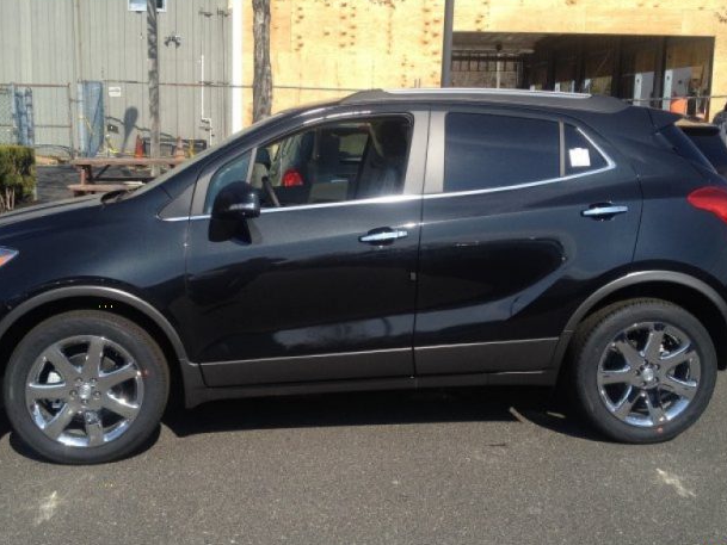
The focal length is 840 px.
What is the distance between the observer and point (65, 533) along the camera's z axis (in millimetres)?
3446

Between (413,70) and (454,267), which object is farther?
(413,70)

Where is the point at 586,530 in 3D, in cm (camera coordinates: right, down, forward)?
(93, 107, 355)

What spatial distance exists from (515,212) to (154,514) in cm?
221

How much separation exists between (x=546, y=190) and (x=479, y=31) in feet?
61.4

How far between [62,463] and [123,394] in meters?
0.44

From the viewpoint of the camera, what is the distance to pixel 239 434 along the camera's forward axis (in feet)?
14.7

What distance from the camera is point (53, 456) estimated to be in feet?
13.2

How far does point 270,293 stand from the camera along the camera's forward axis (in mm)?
4025

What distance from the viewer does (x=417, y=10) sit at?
21.4 m

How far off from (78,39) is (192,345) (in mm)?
19366

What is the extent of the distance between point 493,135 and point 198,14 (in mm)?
18795

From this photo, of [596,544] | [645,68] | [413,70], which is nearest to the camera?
[596,544]

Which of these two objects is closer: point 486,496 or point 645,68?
point 486,496

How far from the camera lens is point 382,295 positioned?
4.10m

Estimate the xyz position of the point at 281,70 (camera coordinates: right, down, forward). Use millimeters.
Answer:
(-2108, -5163, 21243)

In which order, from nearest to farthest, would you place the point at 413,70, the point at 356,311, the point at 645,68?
the point at 356,311 < the point at 413,70 < the point at 645,68

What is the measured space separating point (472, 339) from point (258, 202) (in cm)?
126

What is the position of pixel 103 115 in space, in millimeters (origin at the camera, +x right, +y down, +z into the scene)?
(-6708, -4060, 21294)

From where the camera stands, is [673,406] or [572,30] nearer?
[673,406]

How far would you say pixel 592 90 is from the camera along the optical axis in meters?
33.3

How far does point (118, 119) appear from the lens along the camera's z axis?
70.7 feet

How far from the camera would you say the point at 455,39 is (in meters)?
25.4
